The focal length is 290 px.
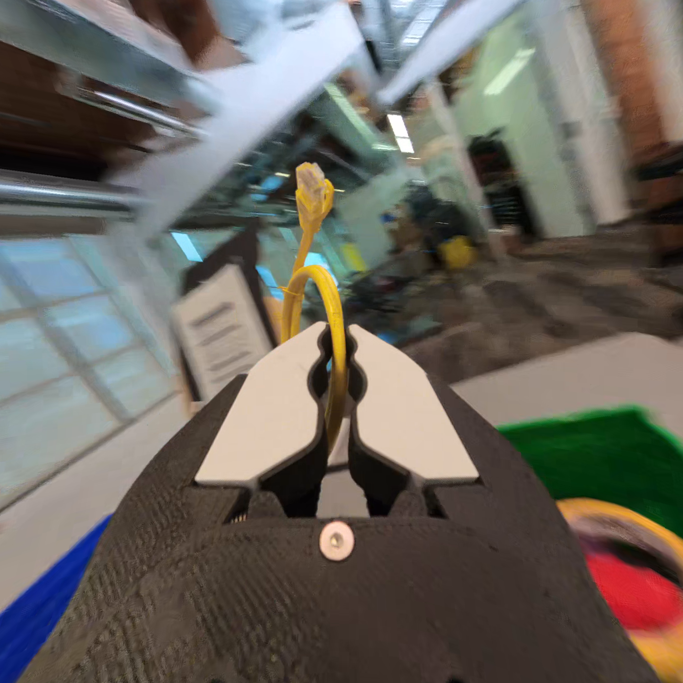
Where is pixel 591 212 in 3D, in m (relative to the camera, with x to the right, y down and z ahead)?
(2.721, -1.408, 3.120)

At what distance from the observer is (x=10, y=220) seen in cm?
263.9

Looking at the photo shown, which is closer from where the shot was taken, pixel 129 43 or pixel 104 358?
pixel 129 43

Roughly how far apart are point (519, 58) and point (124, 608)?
15.340 feet

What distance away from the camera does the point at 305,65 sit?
7.350 ft

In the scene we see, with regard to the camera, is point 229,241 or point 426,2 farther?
point 426,2

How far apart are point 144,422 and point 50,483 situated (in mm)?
809

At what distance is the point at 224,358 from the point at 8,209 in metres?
2.984

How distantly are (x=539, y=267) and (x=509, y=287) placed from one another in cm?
46.6

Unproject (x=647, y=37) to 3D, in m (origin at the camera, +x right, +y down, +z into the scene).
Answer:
(1.810, -1.797, 1.692)

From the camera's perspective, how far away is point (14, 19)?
130.5cm

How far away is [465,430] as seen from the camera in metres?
0.076

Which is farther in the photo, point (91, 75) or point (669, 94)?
point (669, 94)

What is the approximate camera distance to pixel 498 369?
6.016ft

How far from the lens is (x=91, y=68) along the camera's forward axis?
1.660 meters

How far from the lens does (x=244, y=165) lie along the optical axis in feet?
11.195

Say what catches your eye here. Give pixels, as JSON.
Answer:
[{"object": "coiled yellow network cable", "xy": [339, 354]}]

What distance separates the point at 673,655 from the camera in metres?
0.154
